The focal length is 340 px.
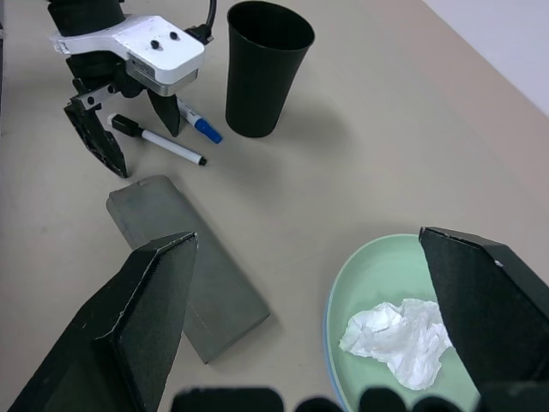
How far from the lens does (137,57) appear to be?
0.725 feet

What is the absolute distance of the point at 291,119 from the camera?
0.398m

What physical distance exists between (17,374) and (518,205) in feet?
1.726

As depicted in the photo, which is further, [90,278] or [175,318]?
[90,278]

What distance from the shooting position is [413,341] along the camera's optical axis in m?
0.267

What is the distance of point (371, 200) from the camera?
1.183 ft

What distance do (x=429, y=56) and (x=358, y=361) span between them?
0.536 meters

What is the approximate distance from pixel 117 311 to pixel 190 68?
0.209 meters

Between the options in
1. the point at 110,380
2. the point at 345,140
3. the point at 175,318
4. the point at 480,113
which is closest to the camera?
the point at 110,380

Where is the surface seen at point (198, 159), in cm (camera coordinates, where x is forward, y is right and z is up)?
(32.5, -6.8, 4.6)

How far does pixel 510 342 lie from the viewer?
0.067 m

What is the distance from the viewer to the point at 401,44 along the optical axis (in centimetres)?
57.4

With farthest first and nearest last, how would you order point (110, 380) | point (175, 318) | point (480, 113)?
1. point (480, 113)
2. point (175, 318)
3. point (110, 380)

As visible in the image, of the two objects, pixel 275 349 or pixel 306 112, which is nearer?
pixel 275 349

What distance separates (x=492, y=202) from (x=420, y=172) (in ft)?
0.322

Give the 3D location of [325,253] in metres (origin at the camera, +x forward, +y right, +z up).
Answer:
(0.312, 0.051, -0.043)

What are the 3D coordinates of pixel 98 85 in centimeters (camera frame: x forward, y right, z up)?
(25.8, -13.2, 9.4)

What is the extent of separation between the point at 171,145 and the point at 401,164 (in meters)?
0.264

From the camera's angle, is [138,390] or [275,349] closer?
[138,390]

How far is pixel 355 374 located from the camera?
0.247 metres

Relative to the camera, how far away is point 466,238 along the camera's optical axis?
8.3 cm

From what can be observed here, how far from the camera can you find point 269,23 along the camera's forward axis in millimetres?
325

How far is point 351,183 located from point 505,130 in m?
0.318
